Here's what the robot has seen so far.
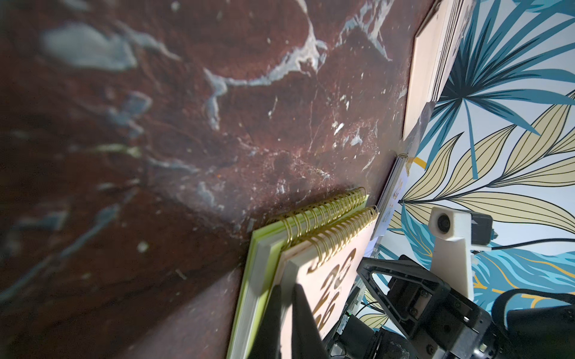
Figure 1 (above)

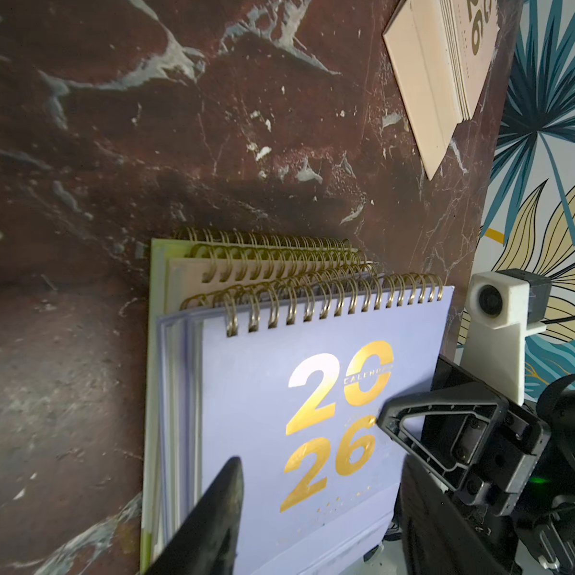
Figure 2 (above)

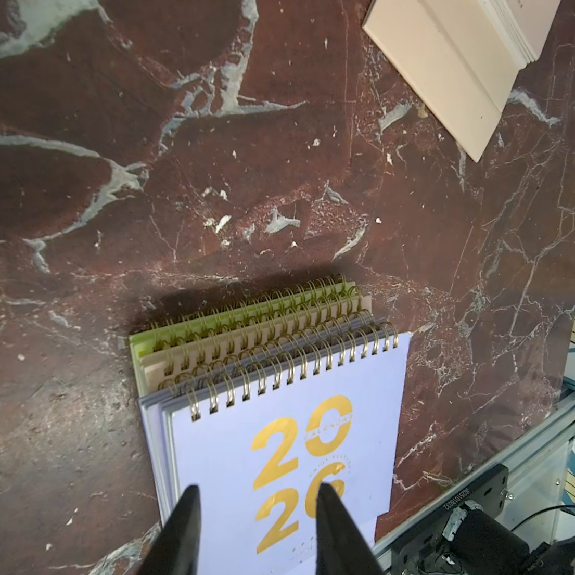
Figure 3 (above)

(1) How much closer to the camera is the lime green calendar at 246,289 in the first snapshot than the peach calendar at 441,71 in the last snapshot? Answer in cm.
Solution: 14.9
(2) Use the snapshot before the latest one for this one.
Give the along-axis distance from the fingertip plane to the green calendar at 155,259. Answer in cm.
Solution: 6.8
